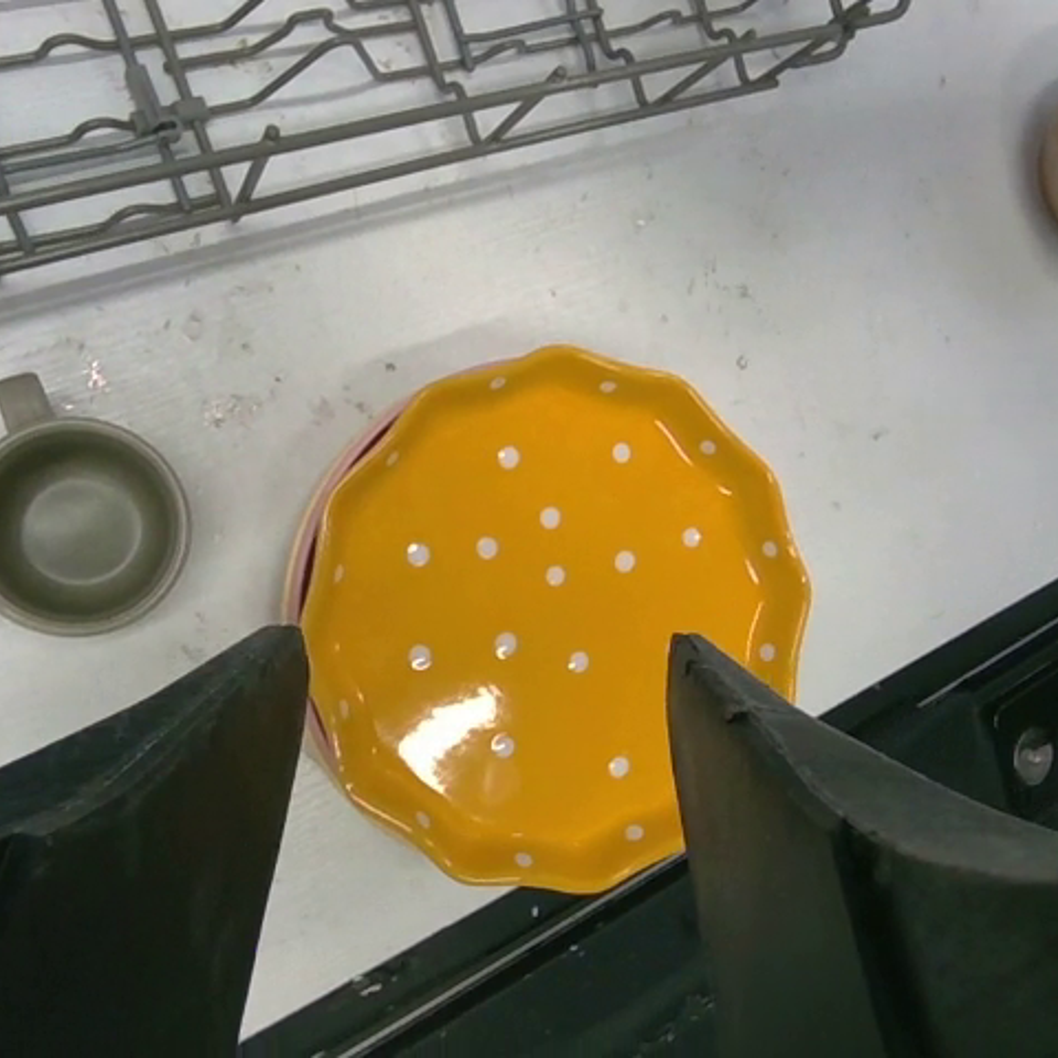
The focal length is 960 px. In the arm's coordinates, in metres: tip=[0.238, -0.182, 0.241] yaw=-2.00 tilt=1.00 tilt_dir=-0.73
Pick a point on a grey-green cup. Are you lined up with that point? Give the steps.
Grey-green cup: at (71, 505)
Spot straight below the gripper: (250, 609)
Offset right in the picture ≈ -0.063 m
Offset up in the picture ≈ 0.036 m
Picture right, in the arm's axes = (cos(yaw), sin(yaw)) = (cos(-2.00), sin(-2.00)) = (-0.416, -0.909)
Picture up, in the arm's axes = (-sin(yaw), cos(yaw)) = (0.909, -0.416)
Move = offset right * picture right + offset up * picture up = -0.063 * (-0.416, -0.909) + 0.036 * (0.909, -0.416) = (0.059, 0.042) m
New position = tip + move = (0.238, -0.182) + (0.059, 0.042) = (0.297, -0.140) m
Distance to move = sqrt(0.059^2 + 0.042^2) = 0.072 m
Lined up (within 0.02 m)? 0.072 >= 0.02, so no
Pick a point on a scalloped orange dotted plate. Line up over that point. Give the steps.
Scalloped orange dotted plate: at (558, 523)
Spot straight below the gripper: (250, 609)
Offset right in the picture ≈ 0.104 m
Offset up in the picture ≈ 0.033 m
Picture right, in the arm's axes = (cos(yaw), sin(yaw)) = (cos(-2.00), sin(-2.00)) = (-0.416, -0.909)
Picture up, in the arm's axes = (-sin(yaw), cos(yaw)) = (0.909, -0.416)
Move = offset right * picture right + offset up * picture up = 0.104 * (-0.416, -0.909) + 0.033 * (0.909, -0.416) = (-0.013, -0.108) m
New position = tip + move = (0.238, -0.182) + (-0.013, -0.108) = (0.225, -0.290) m
Distance to move = sqrt((-0.013)^2 + (-0.108)^2) = 0.109 m
Lined up before moving (within 0.02 m)? 0.109 >= 0.02, so no
